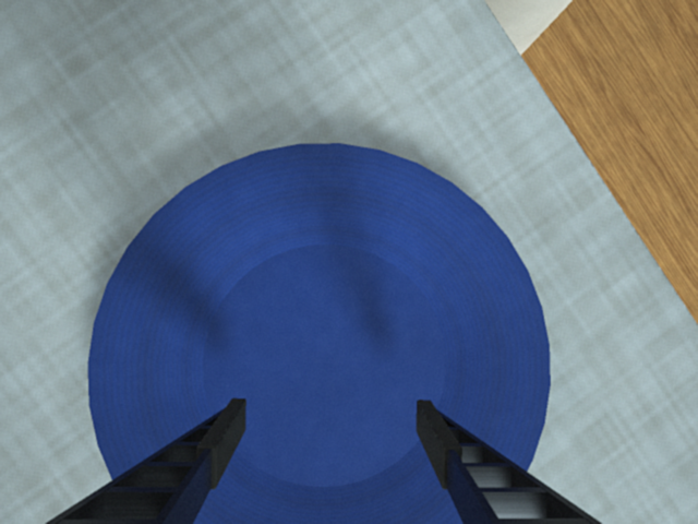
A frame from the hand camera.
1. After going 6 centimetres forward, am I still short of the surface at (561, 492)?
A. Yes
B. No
B
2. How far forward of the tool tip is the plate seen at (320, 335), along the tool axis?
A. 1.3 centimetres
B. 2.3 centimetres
B
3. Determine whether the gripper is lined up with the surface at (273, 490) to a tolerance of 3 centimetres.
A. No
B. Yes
A
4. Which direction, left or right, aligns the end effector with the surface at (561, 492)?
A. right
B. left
A
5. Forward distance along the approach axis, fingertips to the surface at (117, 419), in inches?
0.4 inches.
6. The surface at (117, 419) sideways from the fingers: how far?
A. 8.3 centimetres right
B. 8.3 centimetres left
B
